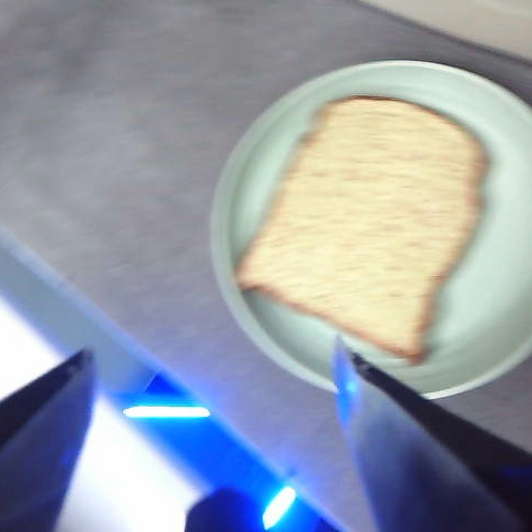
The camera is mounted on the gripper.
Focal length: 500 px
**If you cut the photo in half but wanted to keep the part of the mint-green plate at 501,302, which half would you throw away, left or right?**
left

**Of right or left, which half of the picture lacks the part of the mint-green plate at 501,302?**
left

